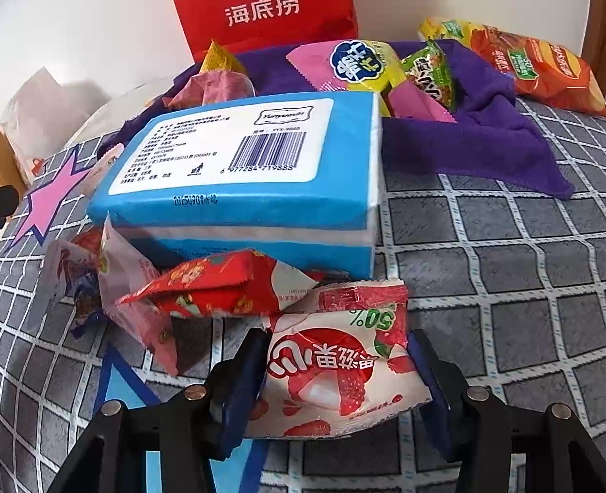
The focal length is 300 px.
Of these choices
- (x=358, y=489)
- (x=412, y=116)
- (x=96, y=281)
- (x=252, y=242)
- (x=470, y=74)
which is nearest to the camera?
(x=358, y=489)

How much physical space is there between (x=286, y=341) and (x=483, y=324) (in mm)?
88

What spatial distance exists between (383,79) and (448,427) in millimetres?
193

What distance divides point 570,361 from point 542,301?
0.04m

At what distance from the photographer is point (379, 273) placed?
0.463ft

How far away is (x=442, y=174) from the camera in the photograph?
178 millimetres

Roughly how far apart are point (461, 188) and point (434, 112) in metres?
0.07

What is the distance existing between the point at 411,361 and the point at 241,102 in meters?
0.15

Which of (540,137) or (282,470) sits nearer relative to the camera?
(282,470)

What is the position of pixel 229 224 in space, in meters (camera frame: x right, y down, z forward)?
(-0.031, -0.009, 0.122)

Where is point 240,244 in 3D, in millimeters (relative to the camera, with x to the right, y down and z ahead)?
(-28, -1, 132)

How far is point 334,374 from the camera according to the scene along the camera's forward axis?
0.302ft

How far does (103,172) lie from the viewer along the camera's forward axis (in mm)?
195

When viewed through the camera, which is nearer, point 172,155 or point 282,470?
point 282,470

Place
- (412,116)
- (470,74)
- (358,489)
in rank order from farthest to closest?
(470,74) > (412,116) > (358,489)

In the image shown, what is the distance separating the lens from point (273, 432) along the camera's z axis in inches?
3.22

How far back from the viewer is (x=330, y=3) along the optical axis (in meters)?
0.27

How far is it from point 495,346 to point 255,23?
40.4cm

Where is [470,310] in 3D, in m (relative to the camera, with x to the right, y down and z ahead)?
(0.076, 0.029, 0.119)

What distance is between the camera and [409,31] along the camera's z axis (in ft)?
1.22

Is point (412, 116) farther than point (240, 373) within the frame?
Yes

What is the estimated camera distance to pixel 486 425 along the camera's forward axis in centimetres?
5.4

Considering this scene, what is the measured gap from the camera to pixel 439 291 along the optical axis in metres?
0.13
